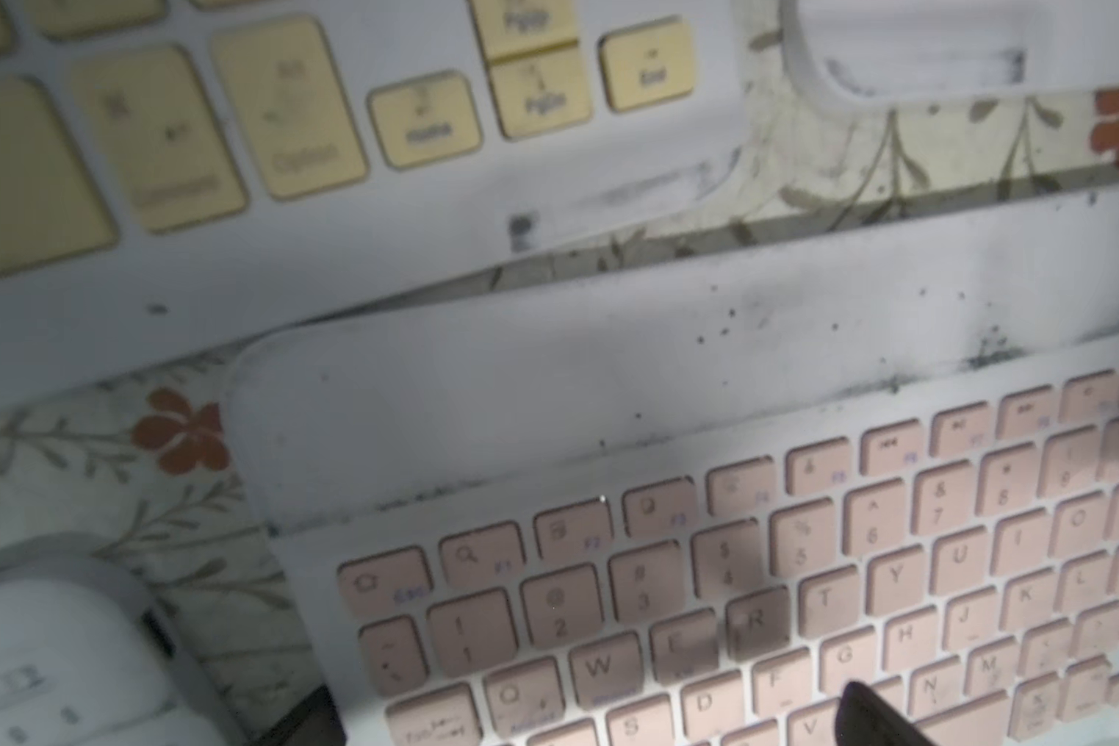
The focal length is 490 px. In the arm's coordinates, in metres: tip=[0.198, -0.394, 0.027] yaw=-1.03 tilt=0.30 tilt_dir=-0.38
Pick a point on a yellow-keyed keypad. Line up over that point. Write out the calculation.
Yellow-keyed keypad: pixel (140, 91)
Where the gripper would land: (581, 686)
Gap right in the picture ~ -0.055 m
Gap up in the picture ~ 0.096 m
Picture right, in the arm's axes = (cos(yaw), sin(yaw)) = (cos(-1.03), sin(-1.03)) = (0.515, -0.857)
Picture up, in the arm's axes = (-sin(yaw), cos(yaw)) = (0.857, 0.515)
Move = gap right * picture right + gap up * picture up = -0.055 * (0.515, -0.857) + 0.096 * (0.857, 0.515) = (0.054, 0.097) m
Target = tip + move = (0.198, -0.394) + (0.054, 0.097) = (0.252, -0.297) m
Length of the move = sqrt(0.054**2 + 0.097**2) = 0.111 m
Lined up already (within 0.02 m)? 0.111 >= 0.02, so no
